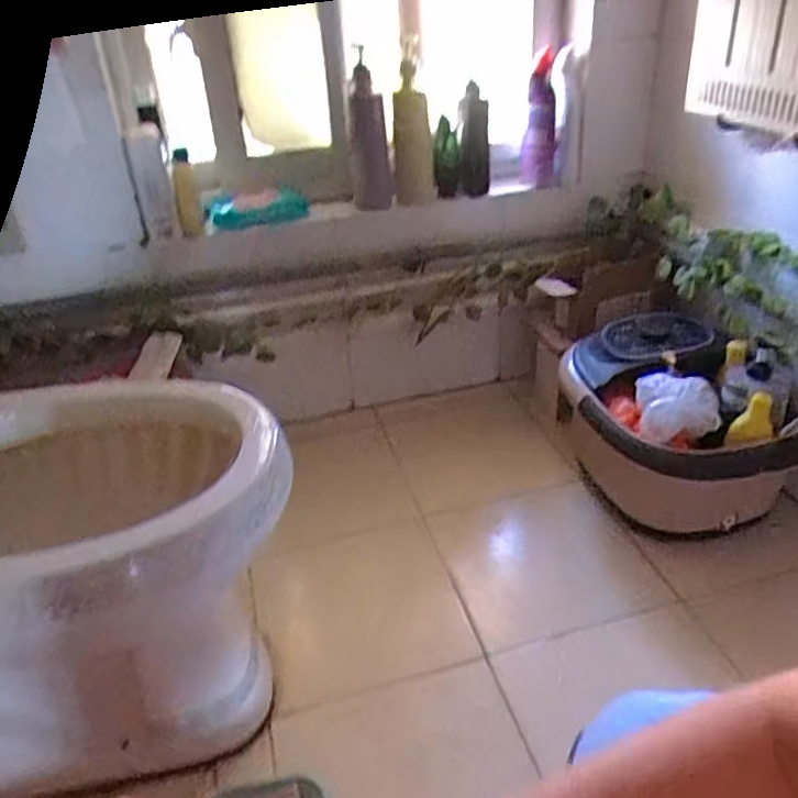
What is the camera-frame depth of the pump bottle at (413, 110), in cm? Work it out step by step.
Edges: (406, 35), (415, 205)
True size across the view ≈ 33.7 cm
Size in the image = √((415 − 406)² + (205 − 35)²) = 170 px
Focal length ≈ 710 px
Distance from the camera = focal length × true size ÷ size in the image = 710 × 33.7 ÷ 170 = 140.7 cm
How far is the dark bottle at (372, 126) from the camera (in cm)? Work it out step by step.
Edges: (362, 44), (373, 211)
True size across the view ≈ 33.1 cm
Size in the image = √((373 − 362)² + (211 − 44)²) = 167 px
Distance from the camera = focal length × true size ÷ size in the image = 710 × 33.1 ÷ 167 = 140.7 cm
